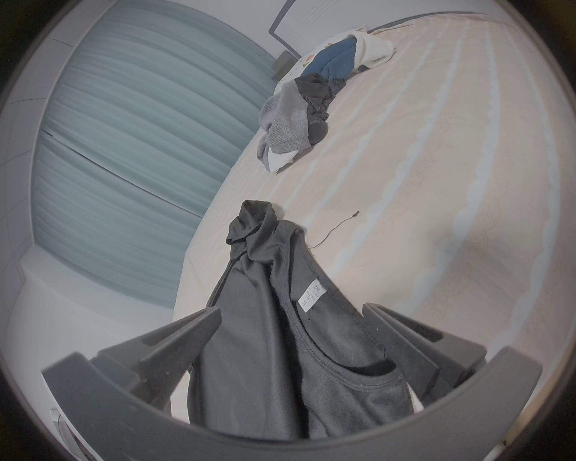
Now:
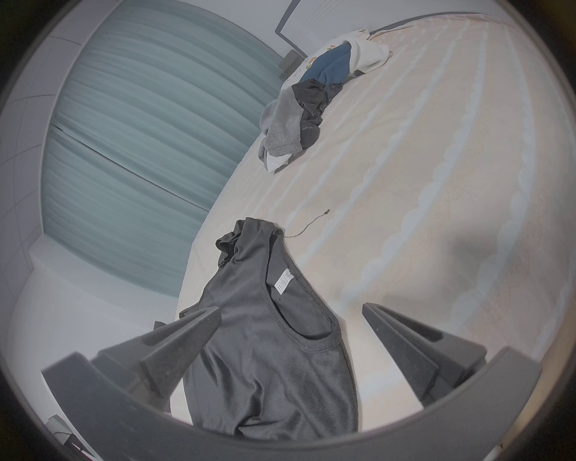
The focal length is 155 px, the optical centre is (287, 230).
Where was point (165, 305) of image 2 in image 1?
[161, 317]
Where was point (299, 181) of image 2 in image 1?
[311, 179]
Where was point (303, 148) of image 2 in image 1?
[311, 143]
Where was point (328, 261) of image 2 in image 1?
[366, 274]
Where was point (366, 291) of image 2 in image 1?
[421, 309]
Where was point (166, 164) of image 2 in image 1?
[157, 169]
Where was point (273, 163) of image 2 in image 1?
[276, 162]
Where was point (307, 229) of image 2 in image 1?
[331, 235]
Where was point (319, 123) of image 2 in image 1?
[326, 118]
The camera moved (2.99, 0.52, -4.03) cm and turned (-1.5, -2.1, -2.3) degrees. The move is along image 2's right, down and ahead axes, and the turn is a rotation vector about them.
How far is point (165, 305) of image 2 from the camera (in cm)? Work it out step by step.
Same point in image 1: (161, 317)
Lens distortion: too large to triangulate
Depth ≈ 183.4 cm
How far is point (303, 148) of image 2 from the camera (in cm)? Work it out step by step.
Same point in image 1: (311, 143)
Lens distortion: too large to triangulate
Depth ≈ 32.0 cm
